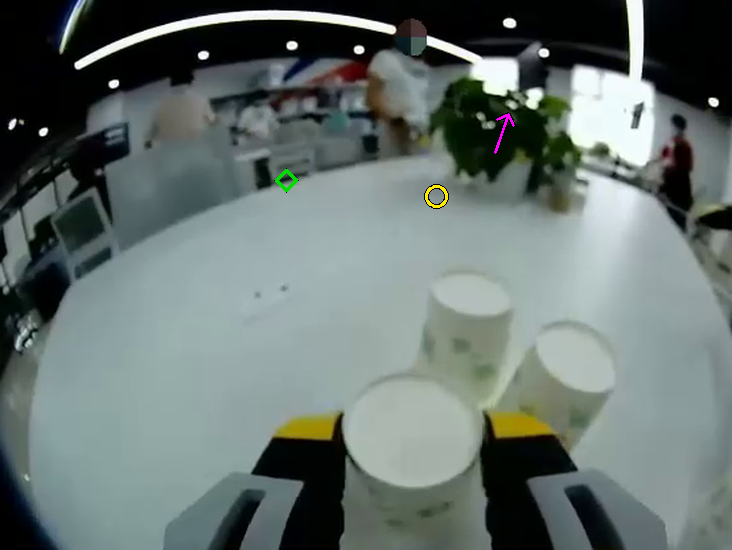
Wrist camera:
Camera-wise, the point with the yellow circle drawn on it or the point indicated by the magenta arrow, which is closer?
the point indicated by the magenta arrow

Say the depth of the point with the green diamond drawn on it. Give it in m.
2.453 m

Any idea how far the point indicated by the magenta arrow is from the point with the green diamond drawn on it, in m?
2.333 m

